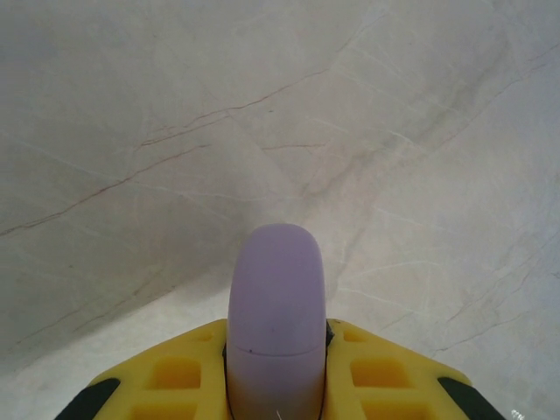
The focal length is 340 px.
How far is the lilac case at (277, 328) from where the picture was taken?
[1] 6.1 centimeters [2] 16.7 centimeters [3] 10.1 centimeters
1
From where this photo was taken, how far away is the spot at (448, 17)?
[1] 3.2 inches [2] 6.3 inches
2
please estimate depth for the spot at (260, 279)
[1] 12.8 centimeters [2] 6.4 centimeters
2
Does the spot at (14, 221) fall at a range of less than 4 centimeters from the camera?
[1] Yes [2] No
2
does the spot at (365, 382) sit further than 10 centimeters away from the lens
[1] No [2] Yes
1
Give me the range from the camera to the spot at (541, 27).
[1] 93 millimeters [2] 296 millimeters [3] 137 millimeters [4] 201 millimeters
4
